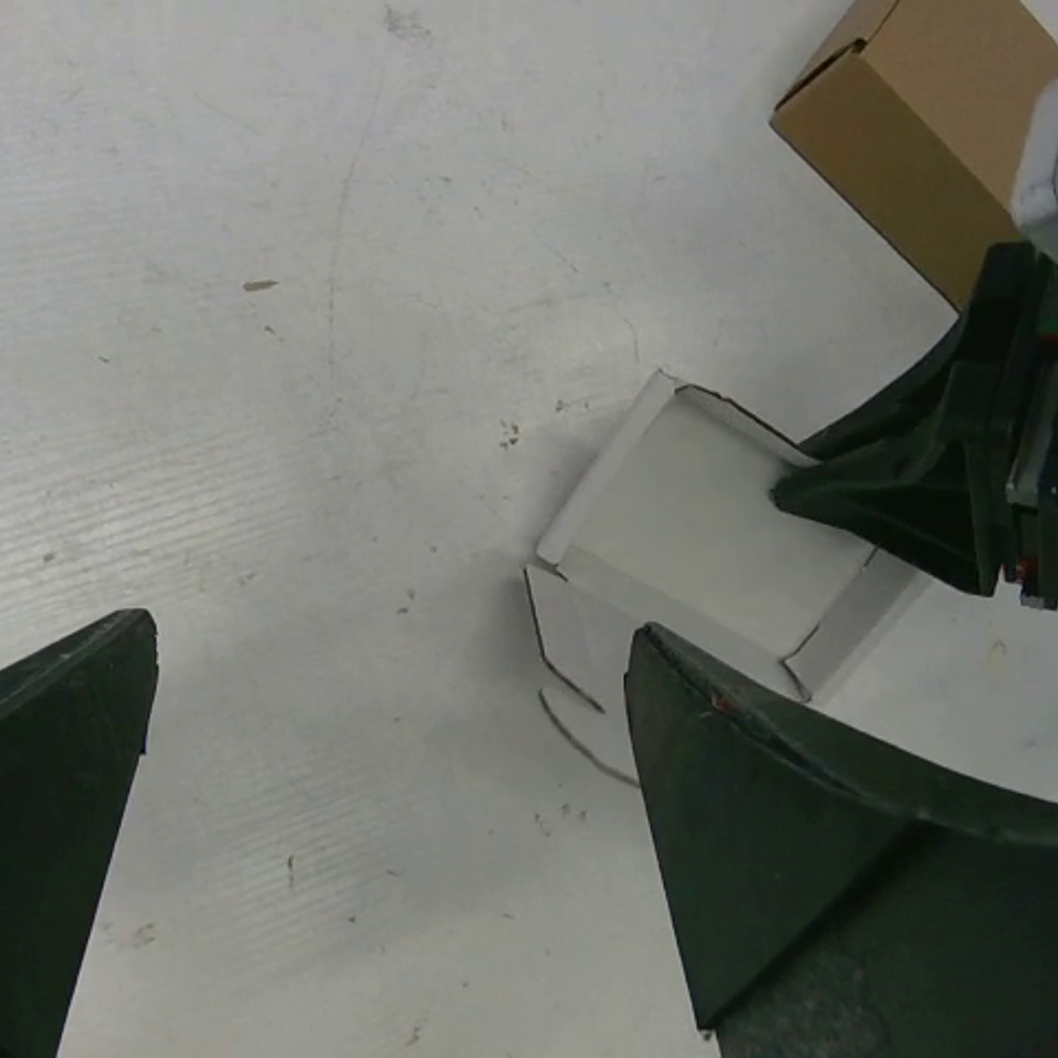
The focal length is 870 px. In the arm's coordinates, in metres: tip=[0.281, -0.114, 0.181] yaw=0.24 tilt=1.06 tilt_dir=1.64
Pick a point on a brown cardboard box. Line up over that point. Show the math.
Brown cardboard box: at (913, 100)
Going straight down, the gripper lands at: (265, 650)
Error right in the picture: about 0.251 m
Error up in the picture: about 0.232 m
Picture right, in the arm's axes = (cos(yaw), sin(yaw)) = (cos(0.24), sin(0.24)) = (0.971, 0.238)
Picture up, in the arm's axes = (-sin(yaw), cos(yaw)) = (-0.238, 0.971)
Move = error right * picture right + error up * picture up = 0.251 * (0.971, 0.238) + 0.232 * (-0.238, 0.971) = (0.189, 0.285) m
Target = tip + move = (0.281, -0.114) + (0.189, 0.285) = (0.470, 0.171) m
Distance to move = sqrt(0.189^2 + 0.285^2) = 0.342 m
Lined up already (within 0.02 m)? 0.342 >= 0.02, so no
